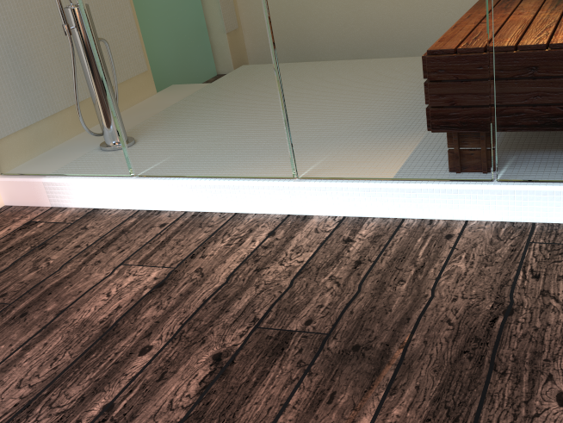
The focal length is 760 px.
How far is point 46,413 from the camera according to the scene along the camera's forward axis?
1.83 meters

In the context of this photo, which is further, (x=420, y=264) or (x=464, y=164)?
(x=464, y=164)

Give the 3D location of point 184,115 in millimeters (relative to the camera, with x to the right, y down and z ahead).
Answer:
(-342, -340, 2753)

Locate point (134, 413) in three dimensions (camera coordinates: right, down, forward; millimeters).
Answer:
(-344, 474, 1774)

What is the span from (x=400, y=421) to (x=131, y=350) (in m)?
0.79

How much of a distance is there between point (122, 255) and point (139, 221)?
0.29 metres

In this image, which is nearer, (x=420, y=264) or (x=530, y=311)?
(x=530, y=311)

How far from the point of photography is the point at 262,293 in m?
2.22

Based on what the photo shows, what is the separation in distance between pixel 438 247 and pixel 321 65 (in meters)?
0.69

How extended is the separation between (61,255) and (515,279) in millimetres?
1547

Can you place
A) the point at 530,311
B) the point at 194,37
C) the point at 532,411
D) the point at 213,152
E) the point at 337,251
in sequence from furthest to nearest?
the point at 213,152, the point at 194,37, the point at 337,251, the point at 530,311, the point at 532,411

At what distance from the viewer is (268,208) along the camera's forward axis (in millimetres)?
2773

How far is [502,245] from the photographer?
2.28m

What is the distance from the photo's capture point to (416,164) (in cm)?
249

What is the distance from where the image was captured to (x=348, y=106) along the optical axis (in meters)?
2.49

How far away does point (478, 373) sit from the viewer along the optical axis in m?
1.72

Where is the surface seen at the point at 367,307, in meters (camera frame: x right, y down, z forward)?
(0.23, 0.26, 2.06)

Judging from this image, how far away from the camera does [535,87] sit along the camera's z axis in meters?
2.23

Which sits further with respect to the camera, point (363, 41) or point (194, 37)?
point (194, 37)

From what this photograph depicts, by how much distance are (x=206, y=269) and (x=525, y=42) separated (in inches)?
46.2

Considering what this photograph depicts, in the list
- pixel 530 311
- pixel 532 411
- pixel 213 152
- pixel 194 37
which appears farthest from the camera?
pixel 213 152

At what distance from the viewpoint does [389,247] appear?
2381mm

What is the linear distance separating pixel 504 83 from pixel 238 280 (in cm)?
99
